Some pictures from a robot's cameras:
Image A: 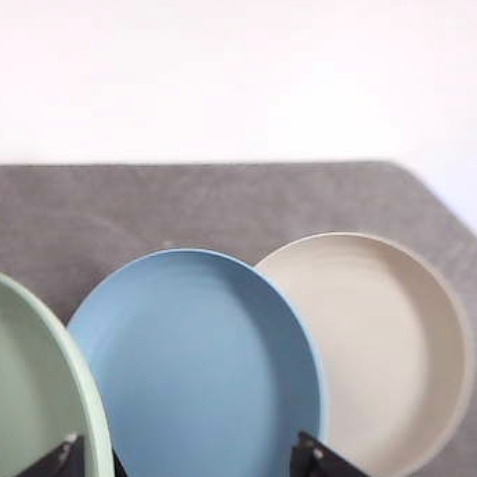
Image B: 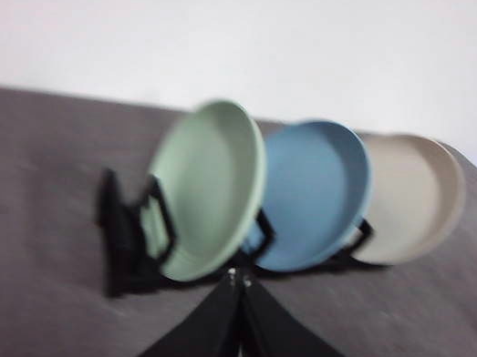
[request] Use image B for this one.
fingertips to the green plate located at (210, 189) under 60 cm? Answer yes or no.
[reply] yes
